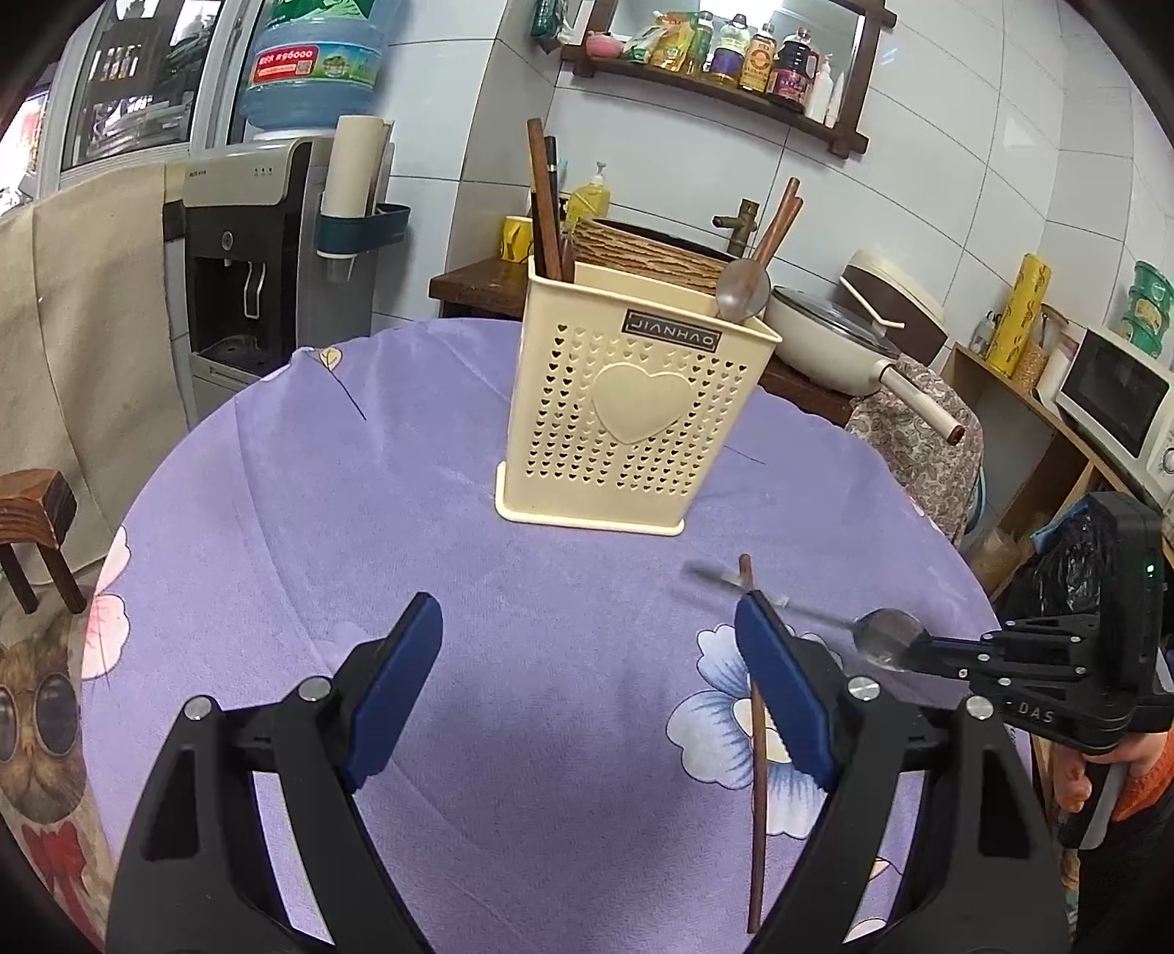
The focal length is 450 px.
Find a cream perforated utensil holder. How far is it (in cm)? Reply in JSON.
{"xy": [633, 382], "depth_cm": 23.5}
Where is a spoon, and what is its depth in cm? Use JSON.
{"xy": [882, 634], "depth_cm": 19.7}
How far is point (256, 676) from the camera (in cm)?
15.4
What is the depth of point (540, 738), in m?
0.178
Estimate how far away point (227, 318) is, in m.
0.638
